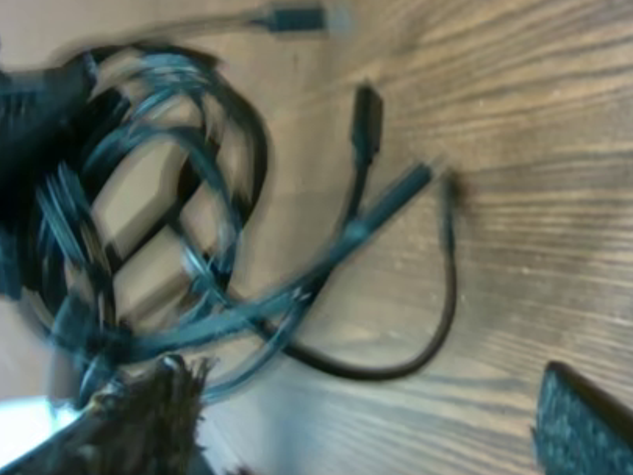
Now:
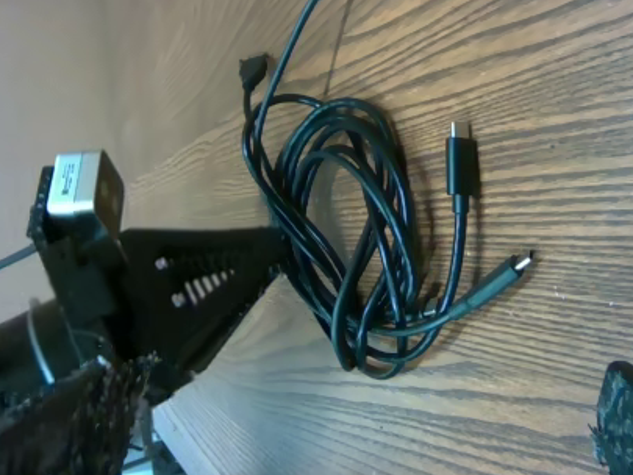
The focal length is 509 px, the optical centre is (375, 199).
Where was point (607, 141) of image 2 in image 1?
out of view
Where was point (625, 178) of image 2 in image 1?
out of view
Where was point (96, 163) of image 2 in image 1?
moved
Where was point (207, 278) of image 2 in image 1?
moved
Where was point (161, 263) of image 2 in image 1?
moved
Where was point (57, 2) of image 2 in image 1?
out of view
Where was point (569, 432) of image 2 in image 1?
hidden
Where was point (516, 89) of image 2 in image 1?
[591, 111]
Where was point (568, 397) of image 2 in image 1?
hidden
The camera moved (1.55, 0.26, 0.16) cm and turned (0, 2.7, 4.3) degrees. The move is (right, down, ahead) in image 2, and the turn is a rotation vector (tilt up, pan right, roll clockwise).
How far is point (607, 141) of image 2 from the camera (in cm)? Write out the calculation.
Same point in image 1: out of view, so can't triangulate
Estimated depth ≈ 15.7 cm
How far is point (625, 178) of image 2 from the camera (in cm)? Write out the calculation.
Same point in image 1: out of view, so can't triangulate
Estimated depth ≈ 15.3 cm
